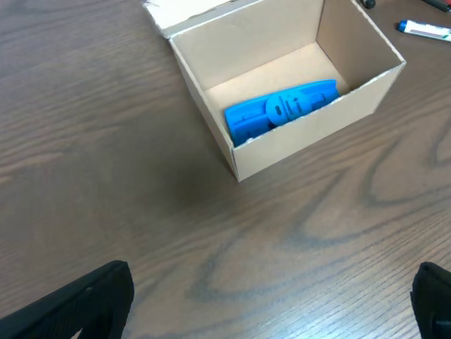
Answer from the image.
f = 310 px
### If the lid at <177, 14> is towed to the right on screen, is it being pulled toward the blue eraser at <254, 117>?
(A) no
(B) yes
(B)

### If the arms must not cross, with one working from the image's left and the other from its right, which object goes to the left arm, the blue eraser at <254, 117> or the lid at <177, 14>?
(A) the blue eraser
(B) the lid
(B)

